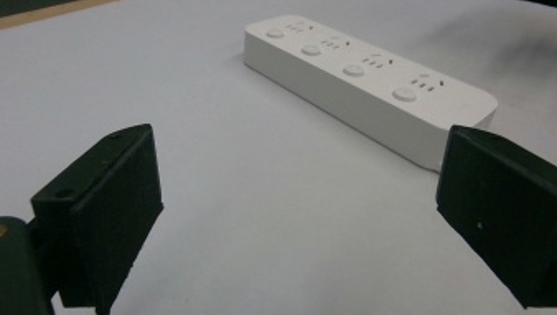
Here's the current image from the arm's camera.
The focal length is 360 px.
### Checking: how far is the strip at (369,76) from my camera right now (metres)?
I'd say 0.25 m.

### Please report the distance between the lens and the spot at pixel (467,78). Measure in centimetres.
It's roughly 33 cm from the lens.

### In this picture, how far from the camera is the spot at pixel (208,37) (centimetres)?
Close to 37 cm.

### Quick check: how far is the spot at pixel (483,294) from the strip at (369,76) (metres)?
Straight line: 0.15 m.

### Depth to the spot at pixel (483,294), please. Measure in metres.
0.16 m from the camera.

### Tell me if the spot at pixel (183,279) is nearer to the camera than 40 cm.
yep

